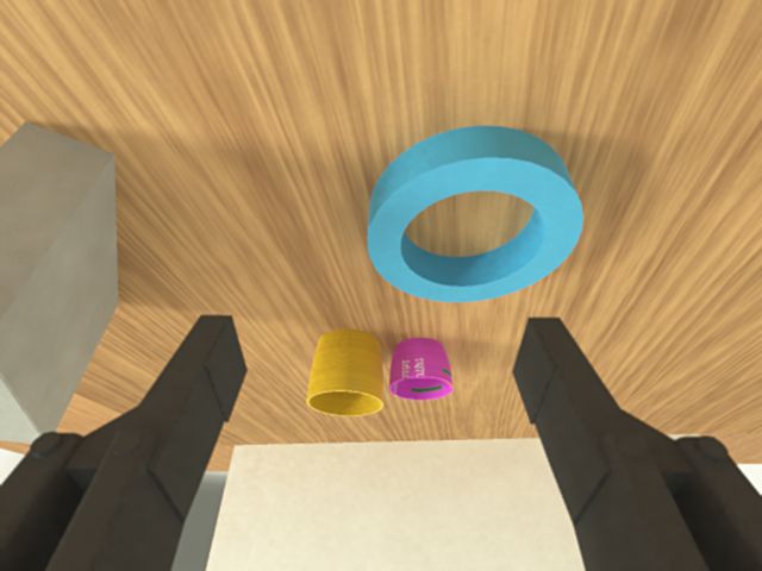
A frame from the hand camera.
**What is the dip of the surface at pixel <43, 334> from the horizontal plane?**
Around 90 degrees

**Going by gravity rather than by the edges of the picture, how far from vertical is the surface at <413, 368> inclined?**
Around 2 degrees

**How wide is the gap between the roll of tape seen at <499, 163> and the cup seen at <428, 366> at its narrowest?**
Around 8.9 cm

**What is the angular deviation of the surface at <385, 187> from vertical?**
Around 0 degrees

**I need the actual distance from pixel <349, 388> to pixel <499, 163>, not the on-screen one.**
Around 20.3 cm

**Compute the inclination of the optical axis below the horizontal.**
Around 36 degrees

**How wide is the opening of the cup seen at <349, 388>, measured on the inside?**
Around 6.0 cm

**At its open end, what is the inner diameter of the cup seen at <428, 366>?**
Around 5.3 cm

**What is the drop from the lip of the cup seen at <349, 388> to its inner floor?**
Around 5.1 cm

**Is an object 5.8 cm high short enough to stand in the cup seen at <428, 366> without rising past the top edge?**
Nope

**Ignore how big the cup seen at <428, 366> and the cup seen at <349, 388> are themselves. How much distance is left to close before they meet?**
Around 0.6 cm

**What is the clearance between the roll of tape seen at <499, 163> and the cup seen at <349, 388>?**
Around 9.5 cm

